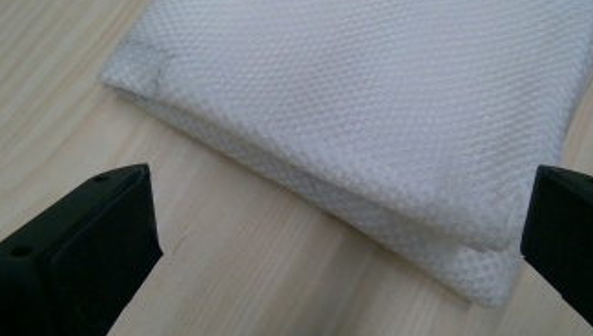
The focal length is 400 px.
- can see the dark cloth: no
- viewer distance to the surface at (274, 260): 16.7 cm
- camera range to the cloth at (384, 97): 15.2 cm
